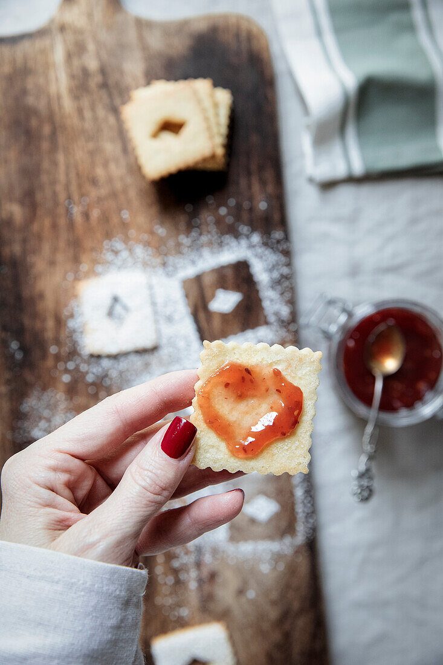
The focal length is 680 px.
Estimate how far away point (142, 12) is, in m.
0.433
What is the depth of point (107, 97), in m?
0.415
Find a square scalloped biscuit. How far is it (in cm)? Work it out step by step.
Position in the image: (281, 447)
Endpoints: (245, 471), (275, 344)
Apparent size = √((275 − 245)² + (471 − 344)²) = 130 px
True size ≈ 5.6 cm
Depth = focal length × true size / apparent size = 680 × 5.6 / 130 = 29.3 cm
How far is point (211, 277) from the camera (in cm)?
41.0
